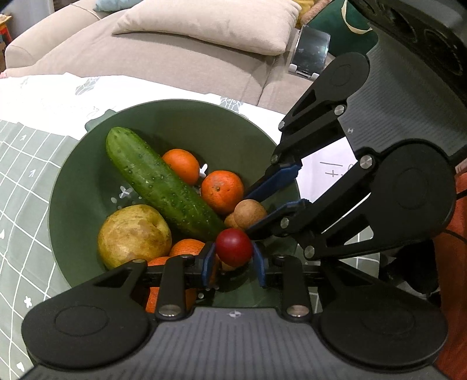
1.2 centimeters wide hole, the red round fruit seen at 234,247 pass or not no
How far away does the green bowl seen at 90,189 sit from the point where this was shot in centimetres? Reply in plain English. I'd say 17 centimeters.
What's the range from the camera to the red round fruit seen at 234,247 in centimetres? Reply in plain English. Close to 15 centimeters.
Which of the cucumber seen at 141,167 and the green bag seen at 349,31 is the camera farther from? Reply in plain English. The green bag.
